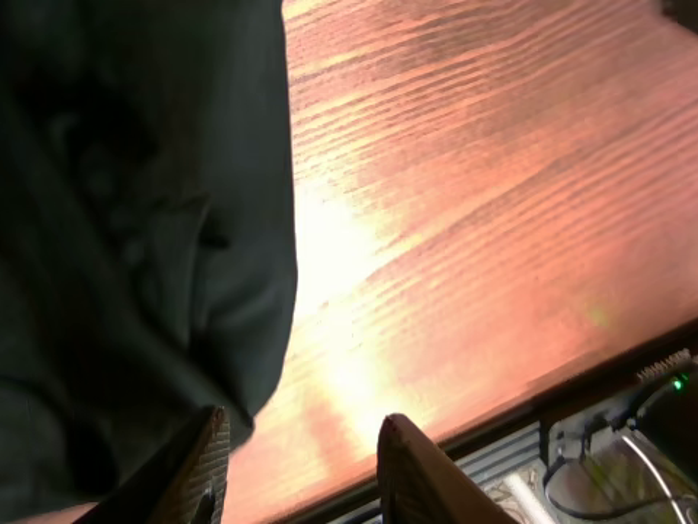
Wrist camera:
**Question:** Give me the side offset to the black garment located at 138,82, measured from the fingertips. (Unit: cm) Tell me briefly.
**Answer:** 5.0 cm left.

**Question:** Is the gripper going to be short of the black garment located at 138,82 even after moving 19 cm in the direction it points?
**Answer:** nope

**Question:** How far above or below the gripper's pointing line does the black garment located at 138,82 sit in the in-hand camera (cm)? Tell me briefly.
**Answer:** 5.9 cm up.

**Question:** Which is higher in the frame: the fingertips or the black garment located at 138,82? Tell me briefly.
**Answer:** In the frame, the black garment located at 138,82 appears higher than the fingertips.

